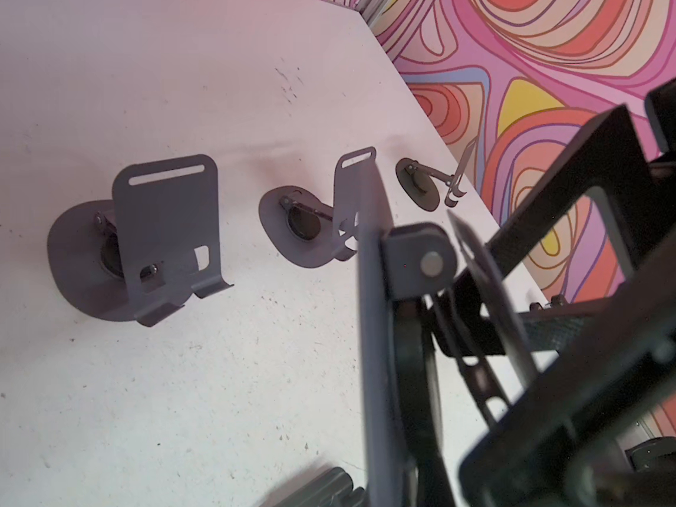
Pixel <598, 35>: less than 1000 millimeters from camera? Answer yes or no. Yes
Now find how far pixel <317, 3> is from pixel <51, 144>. Roughly 495 millimeters
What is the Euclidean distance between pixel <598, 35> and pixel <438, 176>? Roughly 325 millimeters
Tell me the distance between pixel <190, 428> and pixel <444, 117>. Roughly 662 millimeters
